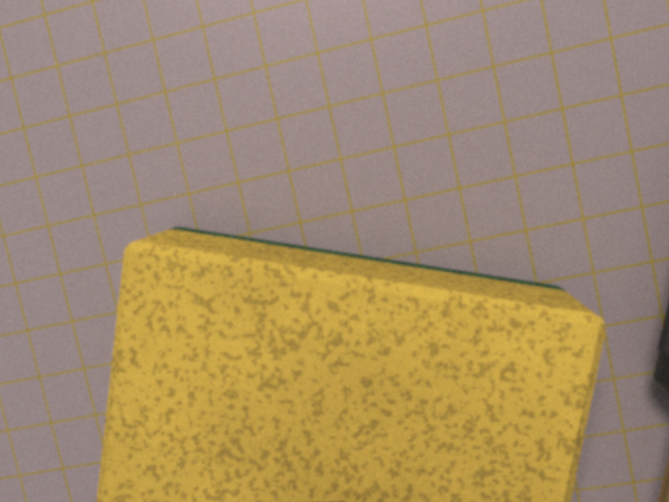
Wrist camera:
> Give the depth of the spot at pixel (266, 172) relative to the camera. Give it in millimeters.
It's about 190 mm away.
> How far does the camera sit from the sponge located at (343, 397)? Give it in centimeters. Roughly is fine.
I'd estimate 16 cm.
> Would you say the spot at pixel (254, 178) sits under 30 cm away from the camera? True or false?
True
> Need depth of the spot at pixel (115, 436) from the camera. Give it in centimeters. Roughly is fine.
Estimated at 16 cm.
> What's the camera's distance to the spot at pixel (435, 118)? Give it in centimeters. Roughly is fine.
The camera is 19 cm from the spot at pixel (435, 118).
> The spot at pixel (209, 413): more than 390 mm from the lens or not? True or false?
False
